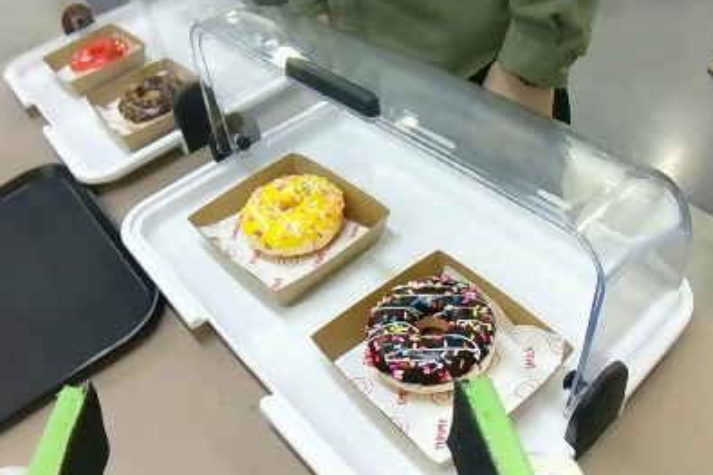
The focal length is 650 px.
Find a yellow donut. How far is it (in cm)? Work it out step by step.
Pixel: (291, 217)
Edge pixels: (242, 215), (342, 215)
Size in the image = 342 - 242 = 100 px
True size ≈ 9.0 cm
Distance from the camera = focal length · true size / size in the image = 650 · 9.0 / 100 = 58.5 cm
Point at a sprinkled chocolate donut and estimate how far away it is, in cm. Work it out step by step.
Pixel: (432, 329)
Edge pixels: (367, 351), (493, 320)
Size in the image = √((493 - 367)² + (351 - 320)²) = 130 px
True size ≈ 9.0 cm
Distance from the camera = focal length · true size / size in the image = 650 · 9.0 / 130 = 45.0 cm
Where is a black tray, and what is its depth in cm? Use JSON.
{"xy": [18, 289], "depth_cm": 60.8}
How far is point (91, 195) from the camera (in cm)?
69.1
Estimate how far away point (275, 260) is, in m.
0.56
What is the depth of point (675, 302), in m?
0.44
